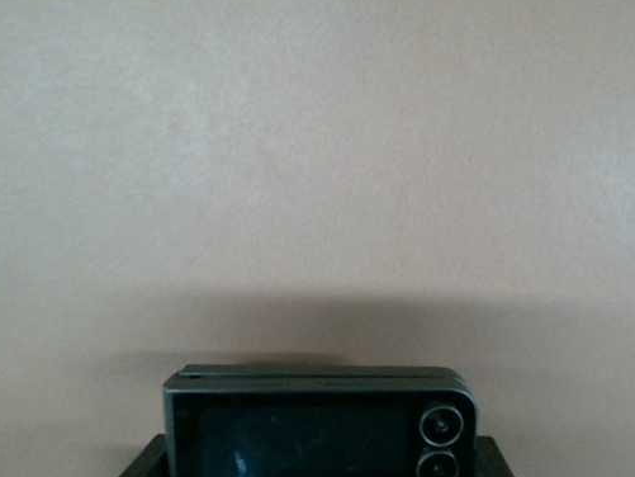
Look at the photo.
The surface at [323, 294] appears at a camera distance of 17.2 cm.
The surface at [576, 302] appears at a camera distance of 17.6 cm.
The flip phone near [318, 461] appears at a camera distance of 13.2 cm.
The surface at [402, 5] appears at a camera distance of 17.1 cm.
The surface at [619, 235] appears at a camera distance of 17.6 cm.
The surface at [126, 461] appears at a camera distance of 17.1 cm.
